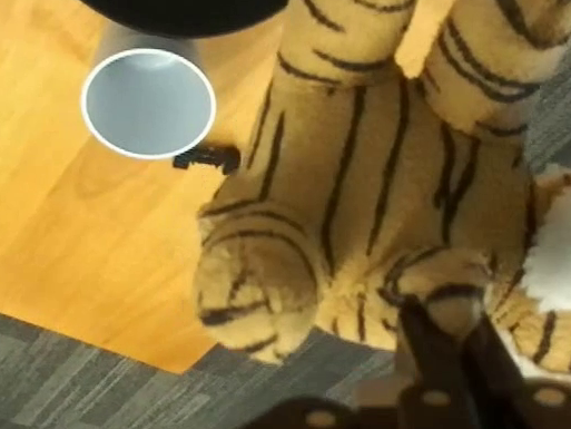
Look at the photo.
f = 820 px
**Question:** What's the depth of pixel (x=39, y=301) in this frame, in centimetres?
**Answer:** 72.4 centimetres

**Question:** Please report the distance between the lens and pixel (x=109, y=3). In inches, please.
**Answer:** 18.3 inches

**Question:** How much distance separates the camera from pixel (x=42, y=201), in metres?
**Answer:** 0.643 metres

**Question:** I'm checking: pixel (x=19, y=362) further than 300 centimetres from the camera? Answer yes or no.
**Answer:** no

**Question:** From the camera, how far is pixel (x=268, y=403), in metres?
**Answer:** 2.205 metres

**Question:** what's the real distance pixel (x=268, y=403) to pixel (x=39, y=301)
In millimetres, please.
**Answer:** 1555 millimetres

